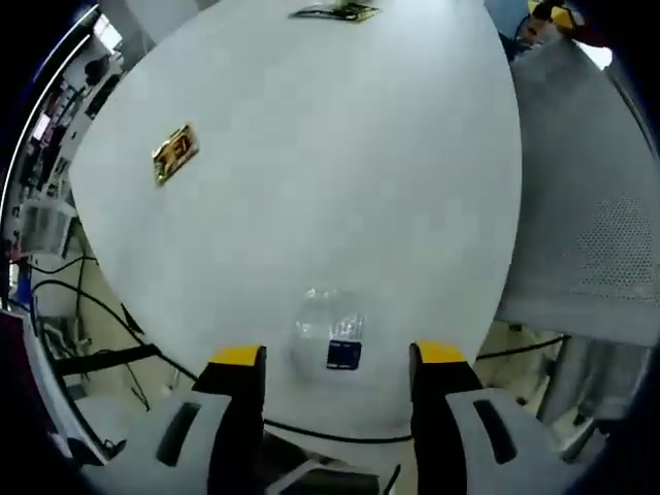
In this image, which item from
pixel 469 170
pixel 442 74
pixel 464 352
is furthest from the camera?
pixel 442 74

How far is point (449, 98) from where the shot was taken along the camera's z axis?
163 millimetres

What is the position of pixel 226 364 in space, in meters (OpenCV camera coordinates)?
(-0.049, 0.053, 0.080)

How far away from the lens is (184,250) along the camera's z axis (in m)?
0.16

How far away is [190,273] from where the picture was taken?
15.4 centimetres

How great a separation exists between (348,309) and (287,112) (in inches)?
6.95

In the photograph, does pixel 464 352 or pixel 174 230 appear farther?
pixel 174 230

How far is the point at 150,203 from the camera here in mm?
172

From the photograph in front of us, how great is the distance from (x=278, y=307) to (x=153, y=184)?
7.98 inches

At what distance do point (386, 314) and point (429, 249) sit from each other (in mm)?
54

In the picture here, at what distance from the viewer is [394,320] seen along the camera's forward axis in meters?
0.14

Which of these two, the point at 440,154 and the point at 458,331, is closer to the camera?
the point at 458,331

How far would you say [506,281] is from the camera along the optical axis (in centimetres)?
13.4

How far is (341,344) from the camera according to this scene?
135 millimetres

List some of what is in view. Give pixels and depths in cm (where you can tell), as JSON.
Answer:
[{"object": "grey mesh chair", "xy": [593, 217]}, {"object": "gold sachet", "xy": [175, 155], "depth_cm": 17.6}, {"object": "blue label", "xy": [343, 357], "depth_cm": 13.3}, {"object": "white table", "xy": [309, 186], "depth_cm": 15.7}, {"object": "green-black sachet", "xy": [335, 11]}]

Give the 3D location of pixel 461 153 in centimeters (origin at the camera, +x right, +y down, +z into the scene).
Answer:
(11.0, -8.1, 15.3)

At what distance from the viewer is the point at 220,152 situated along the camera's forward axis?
0.17 meters

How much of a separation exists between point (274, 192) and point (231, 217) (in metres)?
0.04
